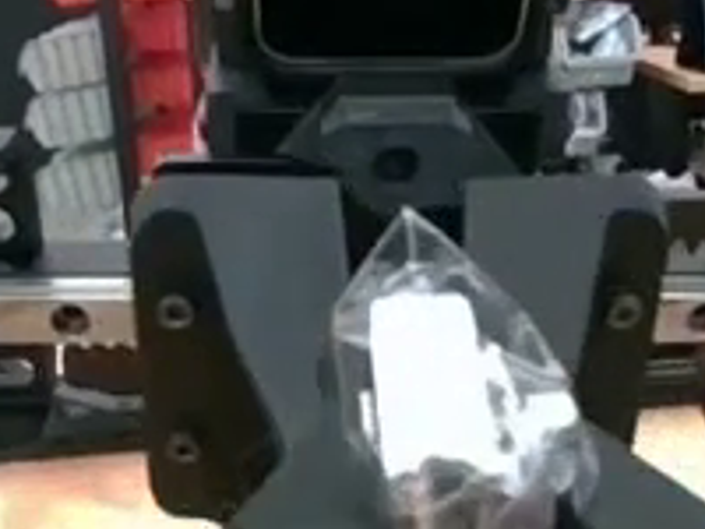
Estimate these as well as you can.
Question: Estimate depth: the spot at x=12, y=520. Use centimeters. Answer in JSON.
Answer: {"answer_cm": 56.7}

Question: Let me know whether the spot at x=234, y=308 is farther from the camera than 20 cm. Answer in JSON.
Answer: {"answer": false}

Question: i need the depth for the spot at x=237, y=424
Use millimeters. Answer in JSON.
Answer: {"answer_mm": 164}

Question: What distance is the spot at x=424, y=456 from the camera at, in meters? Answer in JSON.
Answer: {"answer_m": 0.085}

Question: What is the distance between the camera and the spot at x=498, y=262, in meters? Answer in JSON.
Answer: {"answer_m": 0.157}

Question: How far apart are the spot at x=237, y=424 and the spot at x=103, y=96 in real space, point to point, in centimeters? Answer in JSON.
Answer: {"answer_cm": 266.3}

